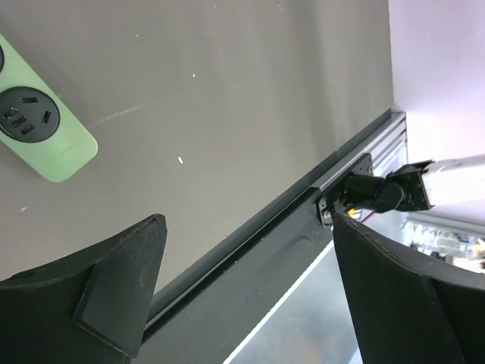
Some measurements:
Drag the green socket strip located at (57, 155) horizontally toward the nearest side edge of the frame. Which of its sides is at the front, left or right?
left

If the camera pans left, will the green socket strip located at (57, 155) drift toward the middle of the frame?
yes

